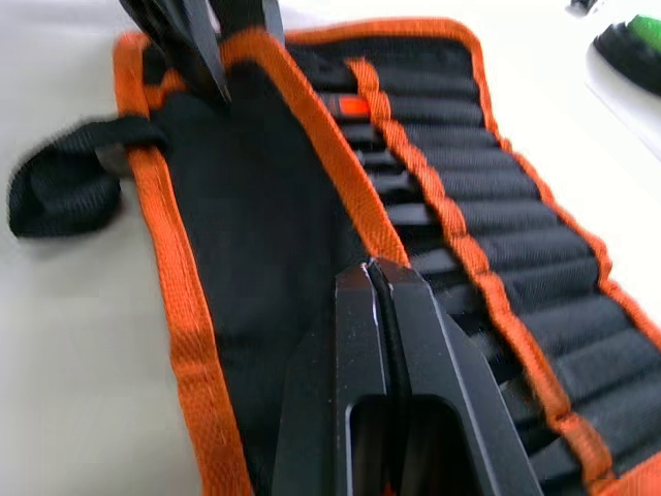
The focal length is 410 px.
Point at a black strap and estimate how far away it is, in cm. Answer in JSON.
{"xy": [63, 195], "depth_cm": 10.7}
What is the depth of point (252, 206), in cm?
12.4
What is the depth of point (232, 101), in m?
0.139
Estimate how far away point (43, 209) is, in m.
0.104
